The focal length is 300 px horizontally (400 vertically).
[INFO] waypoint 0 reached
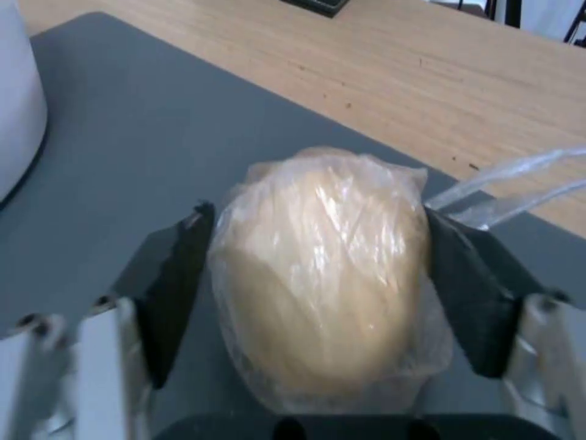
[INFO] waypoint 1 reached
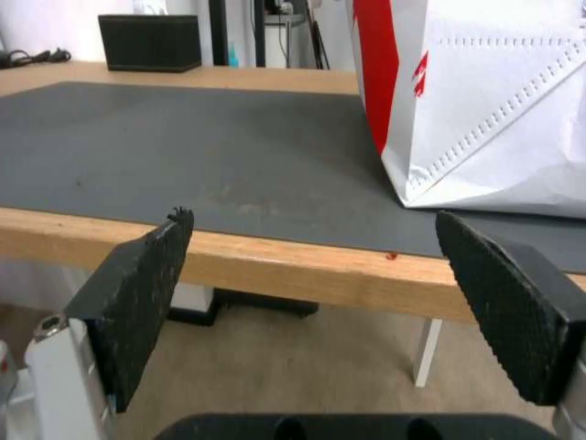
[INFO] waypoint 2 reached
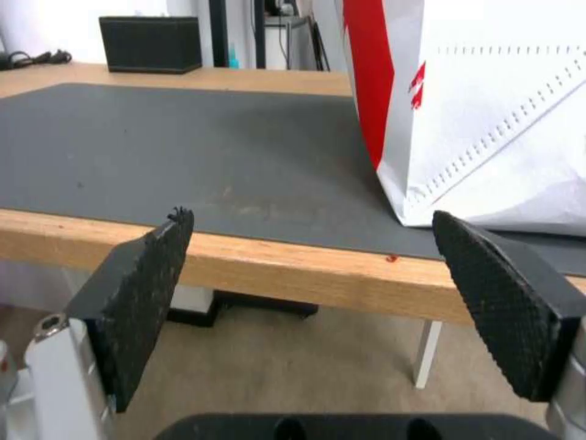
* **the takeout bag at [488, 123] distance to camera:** 22.5 cm.
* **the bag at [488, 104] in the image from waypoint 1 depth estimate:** 22.1 cm.
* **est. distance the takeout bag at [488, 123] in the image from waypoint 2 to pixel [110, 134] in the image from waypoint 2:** 44.3 cm.
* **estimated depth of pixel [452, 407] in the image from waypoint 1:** 96.5 cm.
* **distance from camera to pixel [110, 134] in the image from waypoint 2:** 40.7 cm.
